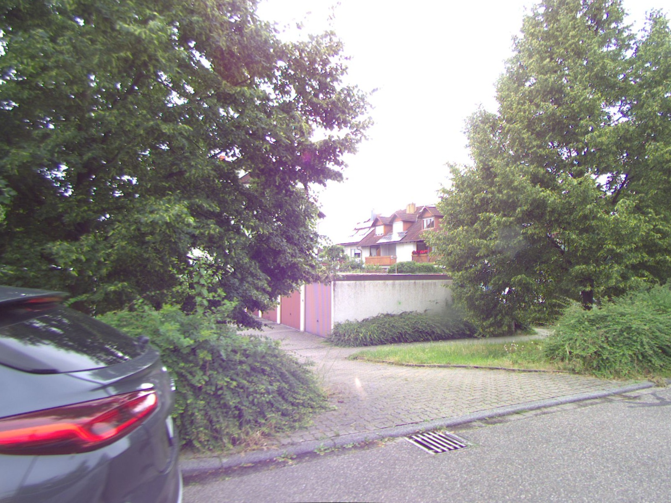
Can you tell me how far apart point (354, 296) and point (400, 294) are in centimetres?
223

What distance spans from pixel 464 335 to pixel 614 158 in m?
8.12

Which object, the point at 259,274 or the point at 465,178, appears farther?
the point at 465,178

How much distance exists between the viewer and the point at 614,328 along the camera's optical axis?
265 inches

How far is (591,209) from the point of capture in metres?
9.35

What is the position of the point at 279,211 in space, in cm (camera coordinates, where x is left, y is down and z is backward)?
(106, -72, -777)

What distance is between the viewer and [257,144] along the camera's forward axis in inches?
210

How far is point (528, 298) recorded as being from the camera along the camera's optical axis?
37.3 feet

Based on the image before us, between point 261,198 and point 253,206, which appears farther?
point 261,198

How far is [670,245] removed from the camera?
9.39 meters

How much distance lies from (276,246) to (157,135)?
109 inches

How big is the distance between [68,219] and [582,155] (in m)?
10.8

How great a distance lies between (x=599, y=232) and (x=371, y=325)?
821 cm

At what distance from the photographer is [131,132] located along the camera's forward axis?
4805mm

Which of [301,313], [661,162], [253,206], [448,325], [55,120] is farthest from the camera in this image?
[301,313]

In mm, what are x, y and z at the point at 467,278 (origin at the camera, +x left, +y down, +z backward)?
(-3798, 764, -11862)

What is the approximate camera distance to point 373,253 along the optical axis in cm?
5383

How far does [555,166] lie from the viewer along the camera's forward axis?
10865 mm

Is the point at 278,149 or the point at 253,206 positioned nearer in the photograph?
the point at 278,149

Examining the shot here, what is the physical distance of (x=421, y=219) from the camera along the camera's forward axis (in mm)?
48432

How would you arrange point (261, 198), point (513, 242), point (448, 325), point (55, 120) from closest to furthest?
point (55, 120)
point (261, 198)
point (513, 242)
point (448, 325)

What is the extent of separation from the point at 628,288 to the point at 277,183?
700 centimetres

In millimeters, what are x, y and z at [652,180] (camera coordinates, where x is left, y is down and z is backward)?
(-7075, -1518, -9178)
